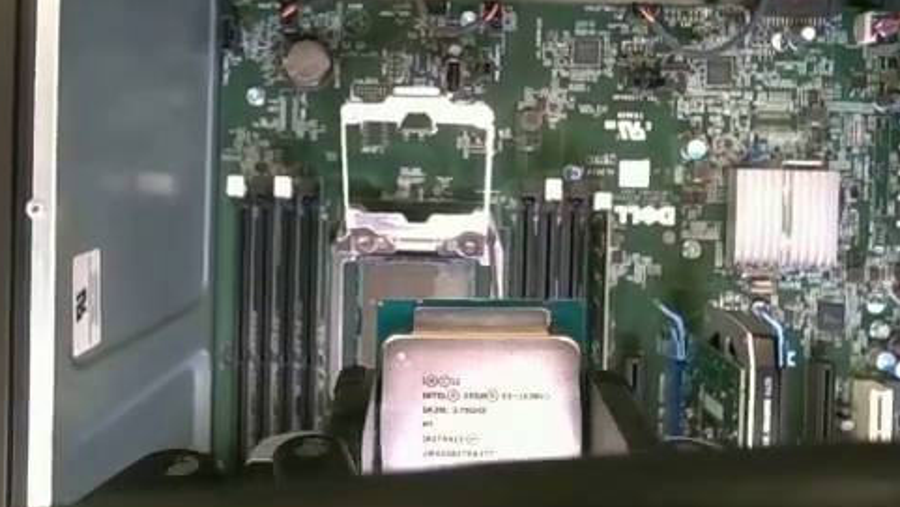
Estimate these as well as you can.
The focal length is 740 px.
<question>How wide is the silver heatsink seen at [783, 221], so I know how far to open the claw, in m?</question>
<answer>0.046 m</answer>
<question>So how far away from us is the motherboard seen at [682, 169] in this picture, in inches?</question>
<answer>12.8 in</answer>
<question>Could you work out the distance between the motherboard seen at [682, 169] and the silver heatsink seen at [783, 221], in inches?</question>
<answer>1.8 in</answer>
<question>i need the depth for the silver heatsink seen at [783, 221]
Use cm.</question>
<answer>31.3 cm</answer>
